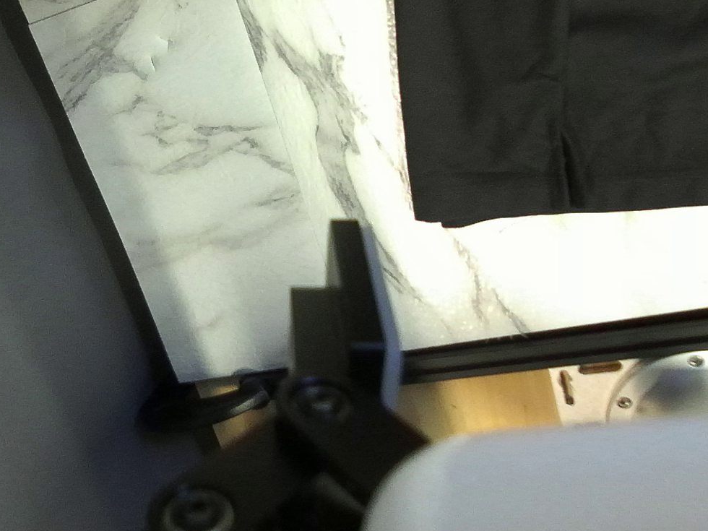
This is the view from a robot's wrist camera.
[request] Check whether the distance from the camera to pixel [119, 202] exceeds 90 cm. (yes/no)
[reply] No.
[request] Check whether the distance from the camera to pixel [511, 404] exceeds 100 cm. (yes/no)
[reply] No.
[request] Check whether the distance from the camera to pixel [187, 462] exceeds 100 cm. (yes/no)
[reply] No.
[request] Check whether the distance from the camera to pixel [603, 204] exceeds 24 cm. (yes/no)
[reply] Yes.
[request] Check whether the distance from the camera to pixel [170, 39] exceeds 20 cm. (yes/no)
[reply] Yes.
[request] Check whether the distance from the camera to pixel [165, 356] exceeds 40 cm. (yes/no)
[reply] Yes.
